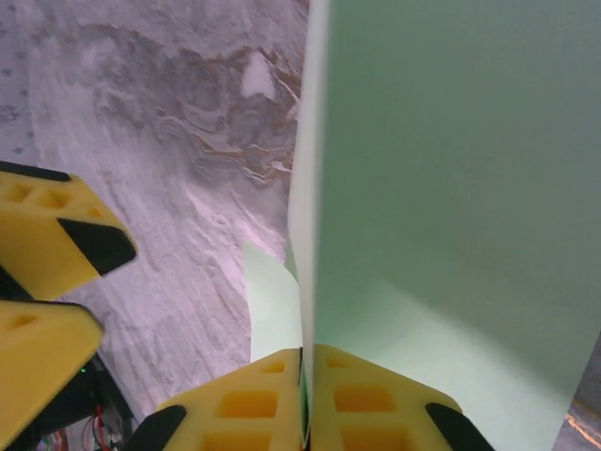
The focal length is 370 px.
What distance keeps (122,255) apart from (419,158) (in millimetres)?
110

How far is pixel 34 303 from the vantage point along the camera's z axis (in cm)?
9.8

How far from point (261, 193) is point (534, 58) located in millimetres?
106

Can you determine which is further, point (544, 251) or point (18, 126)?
point (18, 126)

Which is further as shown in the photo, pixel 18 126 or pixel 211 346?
pixel 18 126

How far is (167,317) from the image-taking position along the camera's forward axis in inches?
10.17

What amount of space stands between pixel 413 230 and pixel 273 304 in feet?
0.262

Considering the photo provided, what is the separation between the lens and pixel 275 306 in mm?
163

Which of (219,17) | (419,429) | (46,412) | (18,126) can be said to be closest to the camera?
(419,429)

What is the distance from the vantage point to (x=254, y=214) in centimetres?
16.3

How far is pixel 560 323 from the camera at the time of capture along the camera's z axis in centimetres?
8.3

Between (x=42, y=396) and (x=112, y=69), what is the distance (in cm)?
23.7

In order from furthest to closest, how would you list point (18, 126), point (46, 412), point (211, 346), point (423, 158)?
point (18, 126) > point (46, 412) > point (211, 346) > point (423, 158)

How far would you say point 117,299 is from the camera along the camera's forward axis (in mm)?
345

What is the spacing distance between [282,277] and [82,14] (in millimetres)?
289

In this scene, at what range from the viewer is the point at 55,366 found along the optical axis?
9.9 cm

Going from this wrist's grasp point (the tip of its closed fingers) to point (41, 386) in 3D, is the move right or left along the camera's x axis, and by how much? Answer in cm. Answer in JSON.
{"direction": "left", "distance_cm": 7.1}

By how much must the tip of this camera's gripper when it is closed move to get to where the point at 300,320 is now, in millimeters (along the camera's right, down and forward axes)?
(-1, 3, 57)

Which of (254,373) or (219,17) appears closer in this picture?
(254,373)

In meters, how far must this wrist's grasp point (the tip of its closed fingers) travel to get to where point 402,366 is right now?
0.040

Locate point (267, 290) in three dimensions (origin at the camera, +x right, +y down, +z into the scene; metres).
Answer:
(-0.016, 0.029, 0.165)

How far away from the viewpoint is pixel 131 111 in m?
0.248

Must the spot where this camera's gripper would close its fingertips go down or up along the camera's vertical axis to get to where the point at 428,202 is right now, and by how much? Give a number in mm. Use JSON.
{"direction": "up", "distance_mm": 42}

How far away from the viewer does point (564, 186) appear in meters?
0.079

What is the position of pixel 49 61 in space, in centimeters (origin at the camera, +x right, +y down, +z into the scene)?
(-27.5, -17.9, 39.5)

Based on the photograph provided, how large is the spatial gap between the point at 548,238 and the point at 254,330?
13.3 cm

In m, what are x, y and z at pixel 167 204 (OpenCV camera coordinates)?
(-0.084, -0.013, 0.229)
